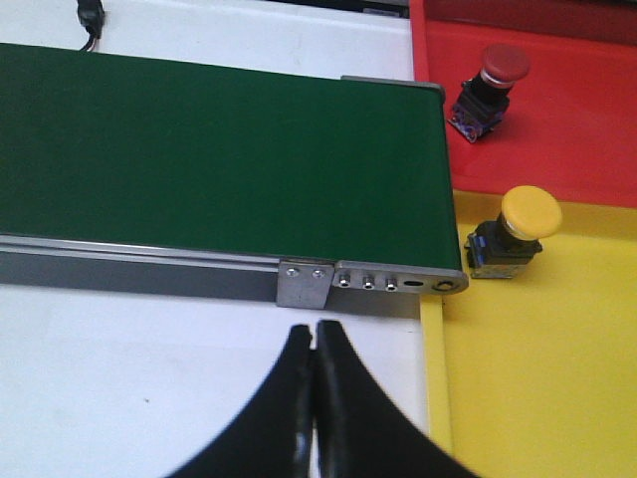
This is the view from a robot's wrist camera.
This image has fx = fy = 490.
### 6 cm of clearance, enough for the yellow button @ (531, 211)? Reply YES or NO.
YES

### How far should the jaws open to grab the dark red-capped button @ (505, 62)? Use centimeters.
Best guess: 3.5 cm.

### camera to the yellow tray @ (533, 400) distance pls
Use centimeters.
Depth: 32.2 cm.

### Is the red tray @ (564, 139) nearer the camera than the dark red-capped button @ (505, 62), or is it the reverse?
The nearer one is the dark red-capped button.

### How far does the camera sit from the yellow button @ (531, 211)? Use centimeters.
30.6 cm.

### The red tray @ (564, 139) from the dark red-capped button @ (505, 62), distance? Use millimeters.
Roughly 118 mm in a straight line.

